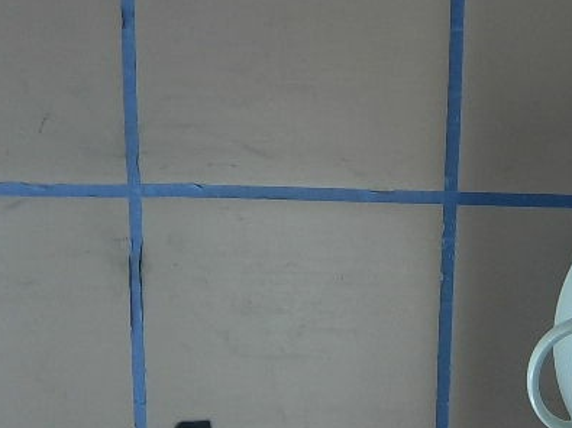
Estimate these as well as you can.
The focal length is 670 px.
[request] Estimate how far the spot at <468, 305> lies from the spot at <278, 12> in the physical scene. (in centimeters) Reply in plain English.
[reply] The direct distance between the spot at <278, 12> and the spot at <468, 305> works out to 25.9cm.
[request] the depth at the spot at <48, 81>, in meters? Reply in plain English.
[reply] The estimated depth of the spot at <48, 81> from the camera is 0.530m.
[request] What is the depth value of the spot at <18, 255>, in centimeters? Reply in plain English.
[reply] The estimated depth of the spot at <18, 255> from the camera is 55.9cm.
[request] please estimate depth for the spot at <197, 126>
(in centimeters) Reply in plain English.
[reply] The spot at <197, 126> is at a depth of 51.3cm.
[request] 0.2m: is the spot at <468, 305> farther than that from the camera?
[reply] Yes
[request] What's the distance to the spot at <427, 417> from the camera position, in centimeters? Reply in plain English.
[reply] From the viewpoint of this photo, the spot at <427, 417> is 51.6cm away.
